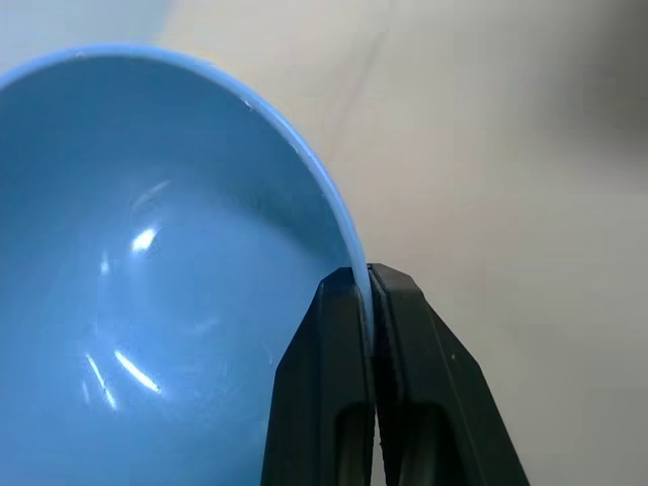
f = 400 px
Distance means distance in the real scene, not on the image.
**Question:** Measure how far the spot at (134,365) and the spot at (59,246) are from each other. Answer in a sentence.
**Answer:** The Euclidean distance from the spot at (134,365) to the spot at (59,246) measures 1.9 inches.

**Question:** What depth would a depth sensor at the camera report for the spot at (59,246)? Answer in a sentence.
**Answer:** The spot at (59,246) sits 5.3 inches from the camera.

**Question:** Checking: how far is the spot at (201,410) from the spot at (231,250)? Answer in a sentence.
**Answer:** A string stretched from the spot at (201,410) to the spot at (231,250) would measure 2.2 inches.

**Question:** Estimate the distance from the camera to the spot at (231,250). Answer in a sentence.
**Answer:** In camera coordinates, the spot at (231,250) has a depth of 5.0 inches.

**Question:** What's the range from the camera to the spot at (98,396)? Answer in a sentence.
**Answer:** The distance from the camera to the spot at (98,396) comes out to 5.5 inches.

